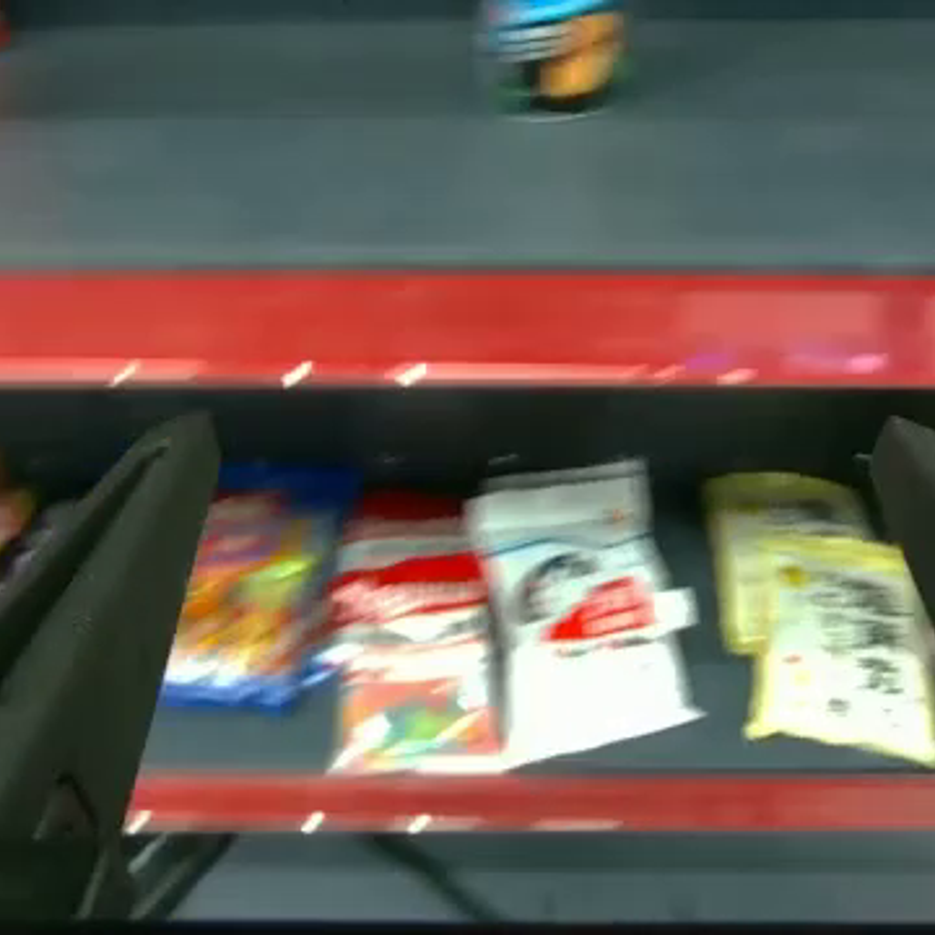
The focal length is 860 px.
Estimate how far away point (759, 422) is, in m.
0.756
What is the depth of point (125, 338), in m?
0.326
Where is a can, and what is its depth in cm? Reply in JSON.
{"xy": [567, 48], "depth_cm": 39.3}
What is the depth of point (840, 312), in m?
0.316
